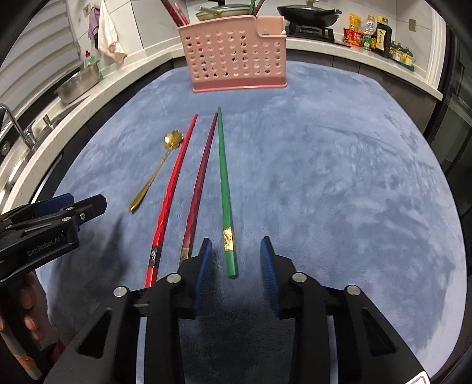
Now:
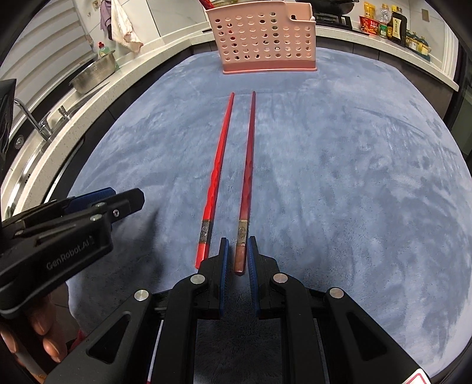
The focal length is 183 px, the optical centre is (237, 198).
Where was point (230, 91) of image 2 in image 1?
[194, 112]
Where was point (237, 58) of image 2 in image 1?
[206, 76]
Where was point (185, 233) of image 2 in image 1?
[138, 256]
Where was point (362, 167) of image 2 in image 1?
[315, 193]
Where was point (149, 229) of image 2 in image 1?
[111, 250]
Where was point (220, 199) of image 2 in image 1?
[169, 226]
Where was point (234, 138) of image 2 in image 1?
[189, 164]
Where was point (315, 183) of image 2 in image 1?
[260, 212]
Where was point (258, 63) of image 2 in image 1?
[226, 81]
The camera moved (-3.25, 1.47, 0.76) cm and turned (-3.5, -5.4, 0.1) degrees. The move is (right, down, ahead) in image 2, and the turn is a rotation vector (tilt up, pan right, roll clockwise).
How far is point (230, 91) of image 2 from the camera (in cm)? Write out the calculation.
In image 1: (194, 112)
Lens distortion: too large to triangulate
Estimated depth ≈ 25.6 cm
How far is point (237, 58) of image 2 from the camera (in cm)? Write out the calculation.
In image 1: (206, 76)
Lens distortion: too large to triangulate
Estimated depth ≈ 27.2 cm
